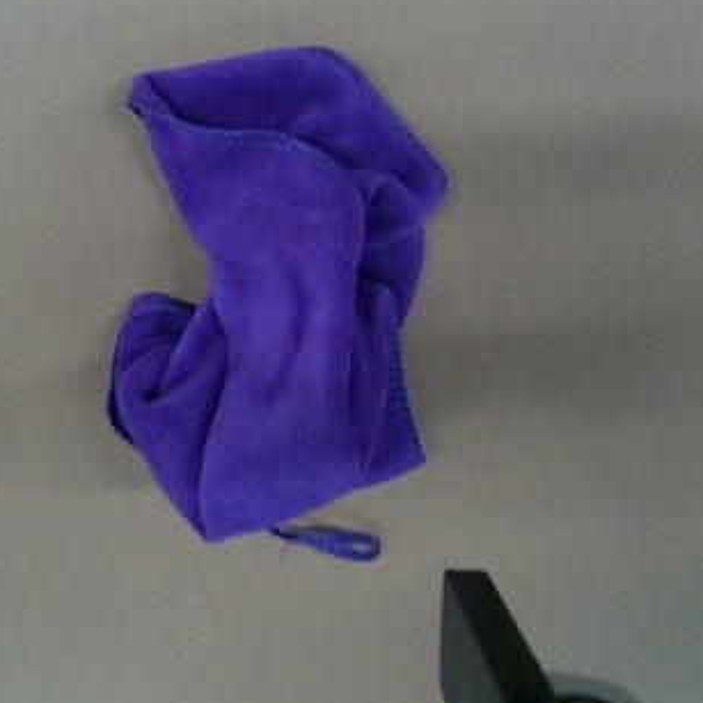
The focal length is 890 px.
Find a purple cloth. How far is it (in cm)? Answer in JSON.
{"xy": [259, 399], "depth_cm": 29.7}
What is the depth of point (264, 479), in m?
0.292
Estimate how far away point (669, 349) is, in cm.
35.4
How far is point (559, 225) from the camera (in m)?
0.339
